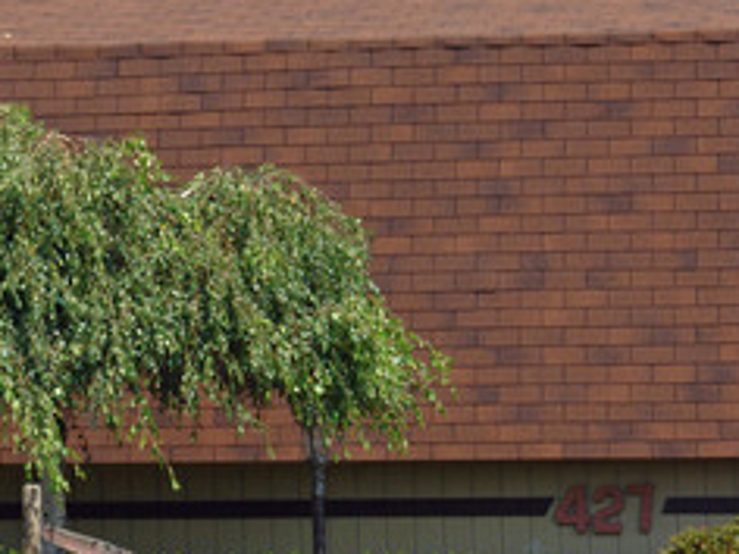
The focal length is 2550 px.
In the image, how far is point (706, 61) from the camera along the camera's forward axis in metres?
23.9

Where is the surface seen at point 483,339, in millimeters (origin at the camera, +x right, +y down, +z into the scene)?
(1048, 573, 23397)

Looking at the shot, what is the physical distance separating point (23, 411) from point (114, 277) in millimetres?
1436

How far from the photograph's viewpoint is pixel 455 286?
2354 cm

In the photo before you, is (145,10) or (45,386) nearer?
(45,386)

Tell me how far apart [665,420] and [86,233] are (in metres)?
6.44

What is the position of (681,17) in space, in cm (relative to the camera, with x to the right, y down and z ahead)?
(301, -251, 2452)

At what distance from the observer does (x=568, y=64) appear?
78.9 feet

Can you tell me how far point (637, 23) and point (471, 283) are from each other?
10.3 feet

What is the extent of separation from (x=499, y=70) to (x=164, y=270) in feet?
18.1

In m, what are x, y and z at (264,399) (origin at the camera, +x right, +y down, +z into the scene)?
(-0.84, 0.98, 20.51)

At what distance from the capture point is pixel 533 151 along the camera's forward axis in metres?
23.8

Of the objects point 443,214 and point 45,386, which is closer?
point 45,386

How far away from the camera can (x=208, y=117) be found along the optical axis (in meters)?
24.2

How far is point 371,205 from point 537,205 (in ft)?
5.09

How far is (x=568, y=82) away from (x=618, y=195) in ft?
4.00

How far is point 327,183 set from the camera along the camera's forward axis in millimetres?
23904

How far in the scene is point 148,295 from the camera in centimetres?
1939

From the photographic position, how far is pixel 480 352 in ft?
76.6

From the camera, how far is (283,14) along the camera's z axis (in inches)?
1004

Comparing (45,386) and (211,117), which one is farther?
(211,117)
